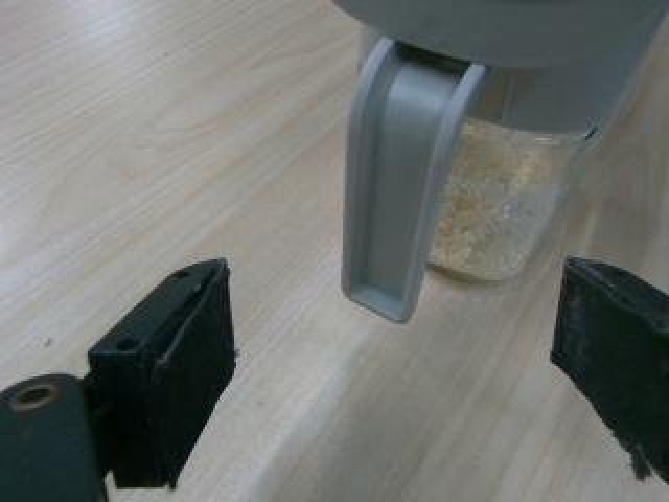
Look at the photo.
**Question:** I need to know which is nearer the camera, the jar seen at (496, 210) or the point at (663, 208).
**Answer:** the jar seen at (496, 210)

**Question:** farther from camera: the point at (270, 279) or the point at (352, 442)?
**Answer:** the point at (270, 279)

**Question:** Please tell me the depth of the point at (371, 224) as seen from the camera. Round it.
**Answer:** 11 cm

